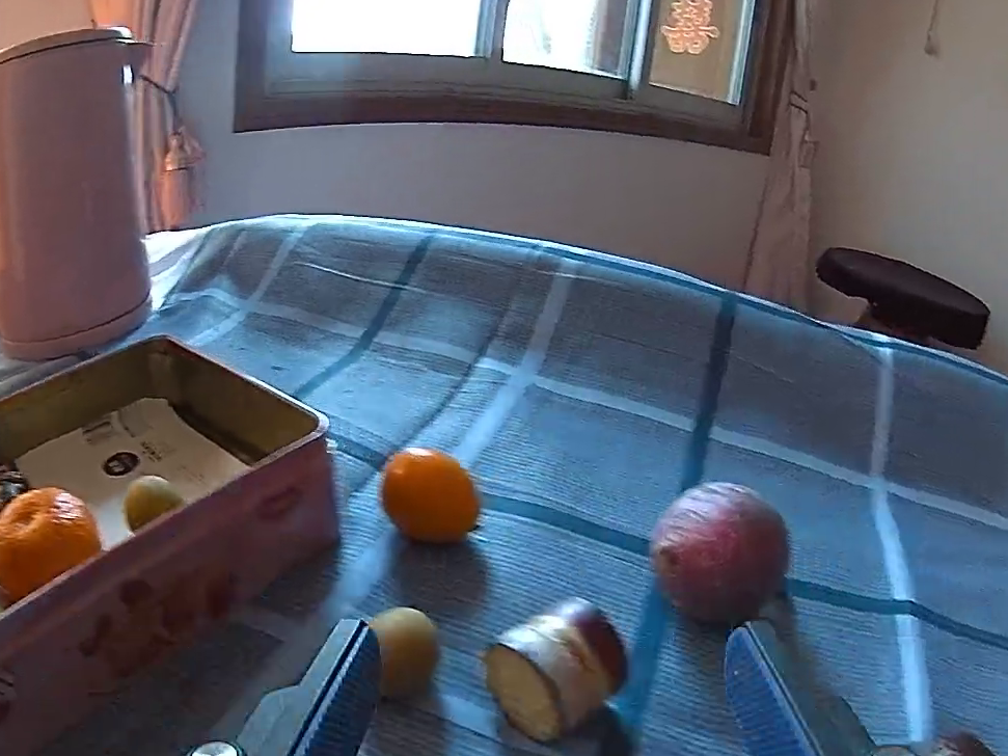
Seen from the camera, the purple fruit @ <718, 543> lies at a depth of 20.9 centimeters.
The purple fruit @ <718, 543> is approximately 4.8 centimeters in width.
